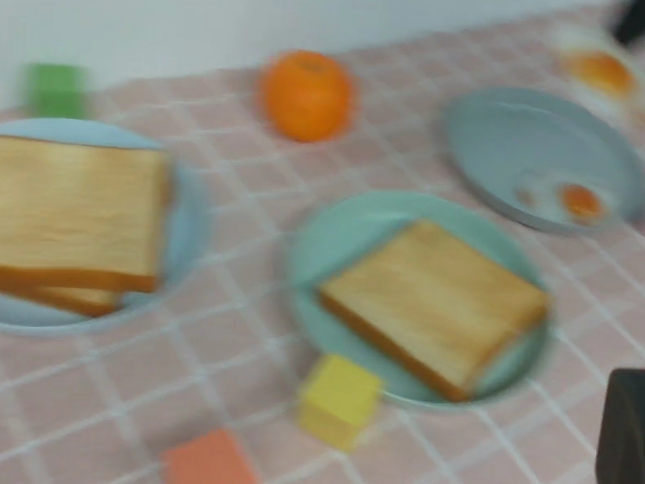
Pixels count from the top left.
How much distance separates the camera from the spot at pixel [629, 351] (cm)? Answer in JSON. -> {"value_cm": 57.7}
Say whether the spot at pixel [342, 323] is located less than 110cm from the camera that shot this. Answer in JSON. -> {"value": true}
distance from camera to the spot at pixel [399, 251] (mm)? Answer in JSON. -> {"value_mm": 542}
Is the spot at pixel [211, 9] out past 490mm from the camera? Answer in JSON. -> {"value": true}
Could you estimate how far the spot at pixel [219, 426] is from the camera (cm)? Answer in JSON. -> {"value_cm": 45.0}
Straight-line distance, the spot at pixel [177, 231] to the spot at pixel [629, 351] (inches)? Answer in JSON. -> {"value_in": 14.4}
